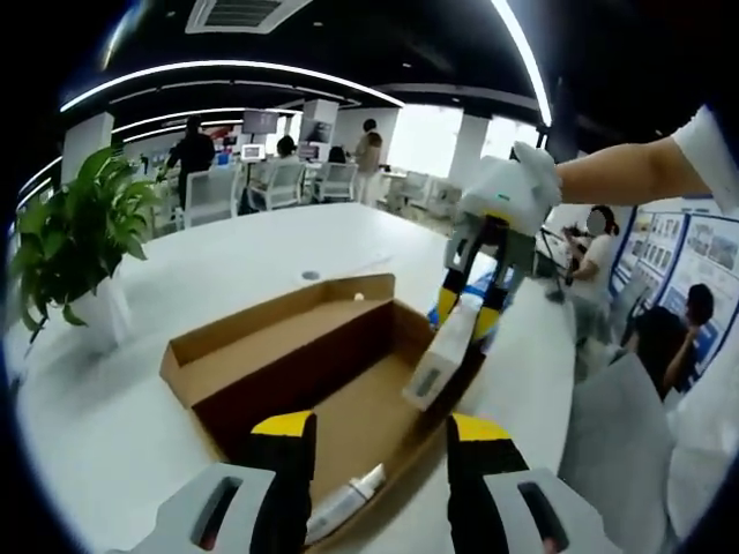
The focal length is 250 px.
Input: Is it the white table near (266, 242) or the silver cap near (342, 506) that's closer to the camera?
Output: silver cap
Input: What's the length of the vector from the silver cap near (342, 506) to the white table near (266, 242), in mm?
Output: 679
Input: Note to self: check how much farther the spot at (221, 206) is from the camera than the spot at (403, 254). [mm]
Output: 861
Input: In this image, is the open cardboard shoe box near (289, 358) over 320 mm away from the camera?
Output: No.
